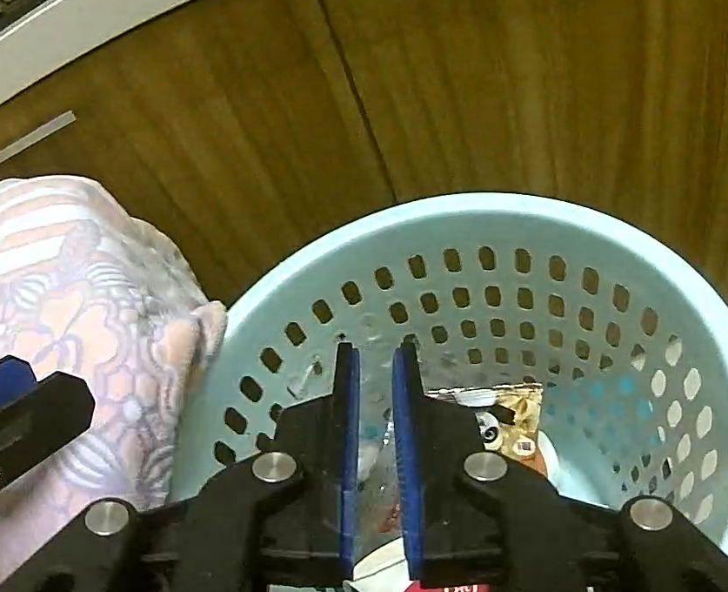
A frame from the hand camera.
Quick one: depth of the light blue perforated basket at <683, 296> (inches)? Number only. 8.2
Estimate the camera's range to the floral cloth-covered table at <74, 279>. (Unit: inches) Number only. 10.2
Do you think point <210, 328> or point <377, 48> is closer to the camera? point <210, 328>
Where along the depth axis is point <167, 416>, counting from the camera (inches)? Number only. 8.6
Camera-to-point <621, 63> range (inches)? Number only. 17.1
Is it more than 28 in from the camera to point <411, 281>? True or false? false
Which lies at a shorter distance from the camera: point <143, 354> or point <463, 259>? point <143, 354>
